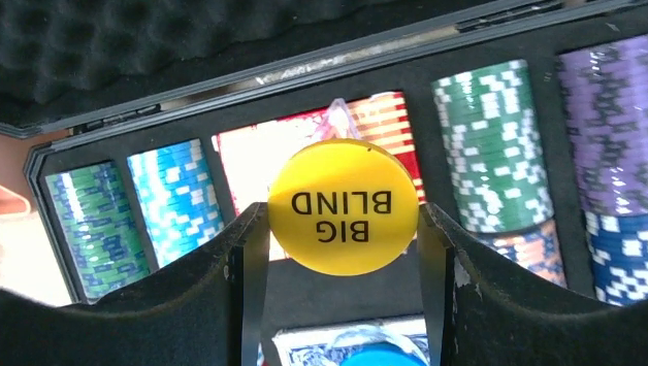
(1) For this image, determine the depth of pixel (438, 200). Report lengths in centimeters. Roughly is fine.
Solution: Approx. 20 centimeters.
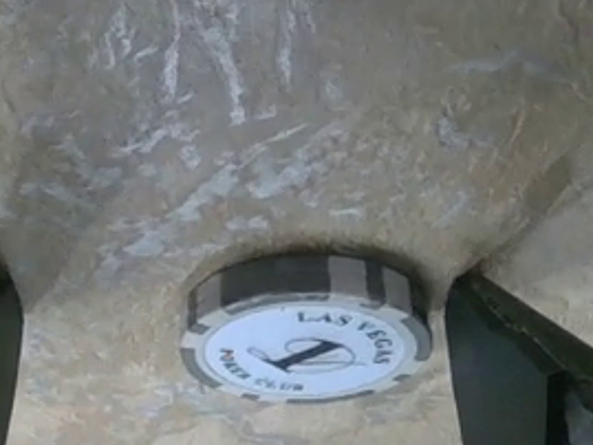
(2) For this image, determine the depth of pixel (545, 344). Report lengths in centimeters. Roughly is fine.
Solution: Approx. 11 centimeters.
